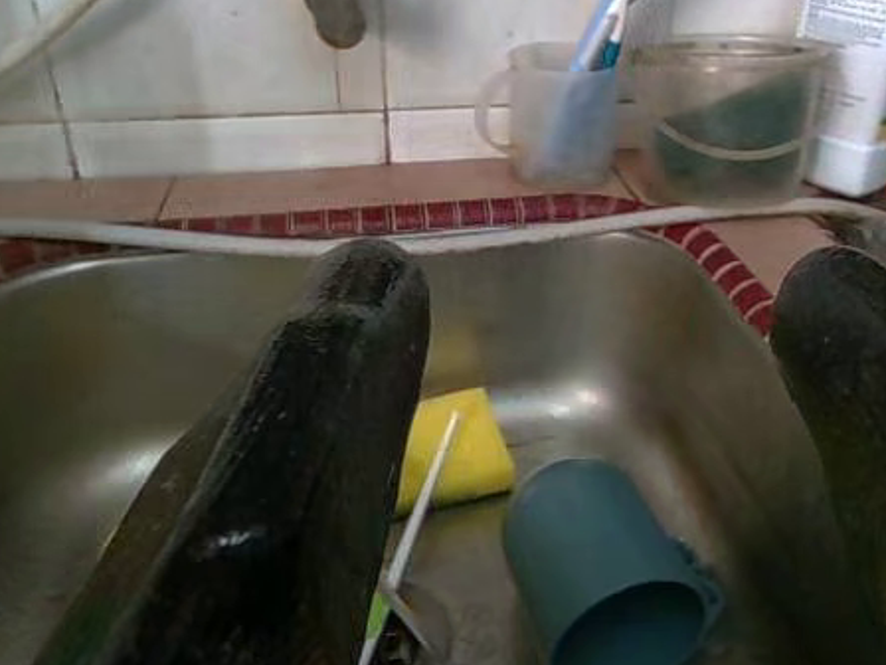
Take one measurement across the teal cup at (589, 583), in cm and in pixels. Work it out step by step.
Physical size ~ 7.6 cm
Edge pixels: (536, 630), (659, 524)
Size in the image = sqrt((659 - 536)**2 + (630 - 524)**2) = 162 px
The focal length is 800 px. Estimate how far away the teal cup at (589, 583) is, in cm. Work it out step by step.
Distance = focal length * physical size / size in the image = 800 * 7.6 / 162 = 37.5 cm
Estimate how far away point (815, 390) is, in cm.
9.5
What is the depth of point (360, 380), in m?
0.073
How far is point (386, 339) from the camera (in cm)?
8.4
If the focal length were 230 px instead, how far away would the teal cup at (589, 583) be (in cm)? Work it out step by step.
Distance = focal length * physical size / size in the image = 230 * 7.6 / 162 = 10.8 cm
